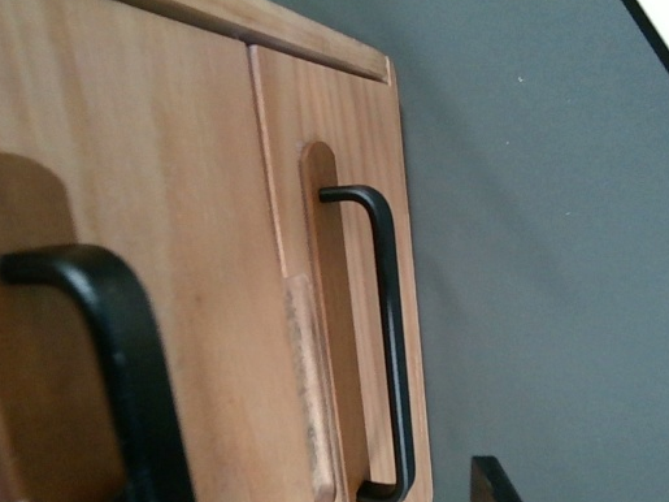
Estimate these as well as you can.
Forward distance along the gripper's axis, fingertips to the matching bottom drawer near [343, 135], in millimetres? approximately 131 mm
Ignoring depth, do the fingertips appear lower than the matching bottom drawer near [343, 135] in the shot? yes
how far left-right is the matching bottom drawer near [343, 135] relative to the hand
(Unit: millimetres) 6 mm right
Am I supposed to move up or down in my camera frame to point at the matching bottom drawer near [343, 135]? up
